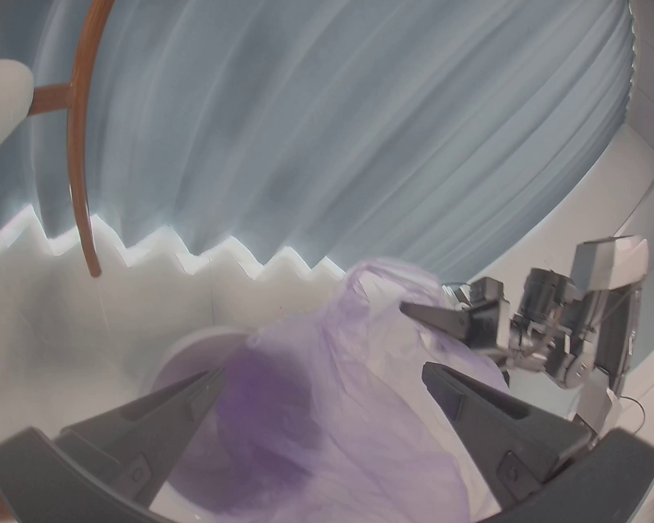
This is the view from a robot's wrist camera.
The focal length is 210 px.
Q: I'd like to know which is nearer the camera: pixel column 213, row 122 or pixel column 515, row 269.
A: pixel column 213, row 122
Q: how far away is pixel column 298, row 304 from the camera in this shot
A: ~70.6 centimetres
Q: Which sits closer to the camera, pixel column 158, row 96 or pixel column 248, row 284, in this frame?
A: pixel column 158, row 96
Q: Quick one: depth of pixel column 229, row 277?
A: ~58.7 centimetres
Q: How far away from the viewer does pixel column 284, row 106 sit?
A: ~35.8 centimetres
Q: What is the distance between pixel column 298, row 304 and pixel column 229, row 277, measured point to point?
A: ~24.2 centimetres
